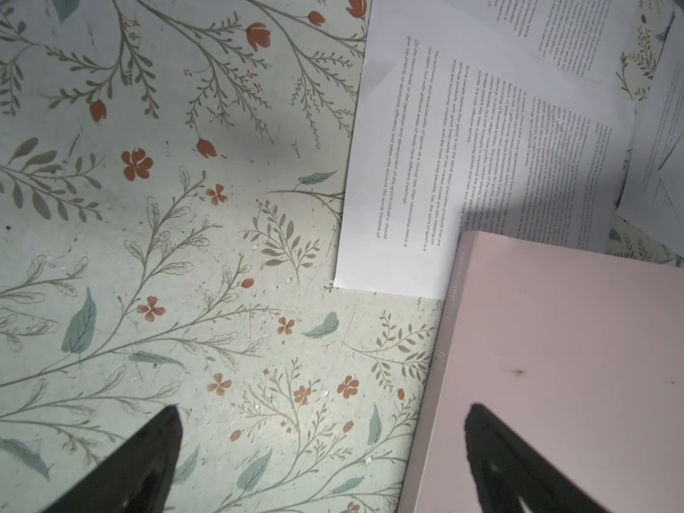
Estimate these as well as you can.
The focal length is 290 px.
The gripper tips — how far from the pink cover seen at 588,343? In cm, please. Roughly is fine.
24
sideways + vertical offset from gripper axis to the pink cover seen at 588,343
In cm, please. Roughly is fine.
21 right, then 7 down
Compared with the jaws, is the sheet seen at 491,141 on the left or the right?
right
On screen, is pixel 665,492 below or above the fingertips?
below
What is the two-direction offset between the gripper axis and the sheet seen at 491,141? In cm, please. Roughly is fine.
15 right, then 6 up
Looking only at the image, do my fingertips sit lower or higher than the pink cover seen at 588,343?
lower
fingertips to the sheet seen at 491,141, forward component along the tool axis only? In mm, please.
196
